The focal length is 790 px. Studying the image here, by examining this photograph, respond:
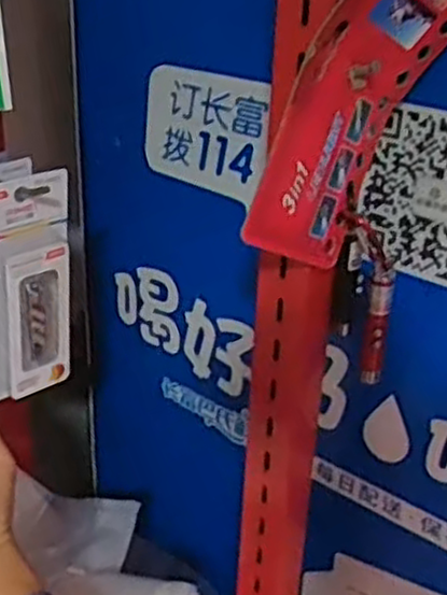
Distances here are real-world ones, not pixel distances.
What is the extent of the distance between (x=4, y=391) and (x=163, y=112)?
0.20 m

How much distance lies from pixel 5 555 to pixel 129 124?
285mm

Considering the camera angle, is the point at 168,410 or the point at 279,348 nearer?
the point at 279,348

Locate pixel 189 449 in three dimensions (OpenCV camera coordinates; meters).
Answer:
(-0.027, 0.117, 0.614)

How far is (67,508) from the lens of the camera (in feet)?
2.00

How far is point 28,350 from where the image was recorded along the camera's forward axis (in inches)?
18.15

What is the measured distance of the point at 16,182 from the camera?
1.391 ft

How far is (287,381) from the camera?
0.43 meters

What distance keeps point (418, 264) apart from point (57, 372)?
0.727 ft

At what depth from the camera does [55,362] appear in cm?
47.5

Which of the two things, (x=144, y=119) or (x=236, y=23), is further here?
(x=144, y=119)

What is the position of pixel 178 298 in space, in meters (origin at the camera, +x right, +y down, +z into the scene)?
(-0.033, 0.001, 0.569)

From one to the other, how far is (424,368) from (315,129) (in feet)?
0.58

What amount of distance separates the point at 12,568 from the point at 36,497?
0.637 ft

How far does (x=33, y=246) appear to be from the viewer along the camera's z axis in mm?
433

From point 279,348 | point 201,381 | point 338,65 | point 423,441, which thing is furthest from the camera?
point 201,381

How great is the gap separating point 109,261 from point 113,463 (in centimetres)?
19.3

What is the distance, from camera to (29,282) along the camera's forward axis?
0.44 m

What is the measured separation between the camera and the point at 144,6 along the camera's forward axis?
0.49 m

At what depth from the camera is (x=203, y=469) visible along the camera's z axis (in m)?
0.61

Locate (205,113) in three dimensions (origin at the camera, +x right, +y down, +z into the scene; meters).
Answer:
(-0.012, -0.116, 0.491)

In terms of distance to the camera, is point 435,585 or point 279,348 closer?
point 279,348

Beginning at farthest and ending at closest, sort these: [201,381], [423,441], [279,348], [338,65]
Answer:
[201,381] → [423,441] → [279,348] → [338,65]
